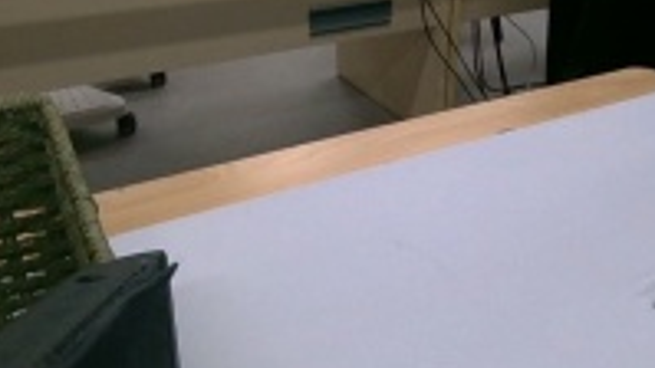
[request] How much greater is the camera distance to point <222, 11> than to point <627, 218>?
[reply] Something like 1.08 m.
[request] Please determine how far apart point <419, 90> and point <222, 11> are.
[reply] The distance is about 0.62 m.
[request] Compute the depth of point <51, 182> in camera coordinates.
[reply] Around 0.36 m.
[request] Tell me the distance from the camera to point <27, 83>.
[reply] Around 1.45 m.
[request] Tell me which of point <330, 37> and point <419, 90> is more distant from the lens.
[reply] Point <419, 90> lies farther out.
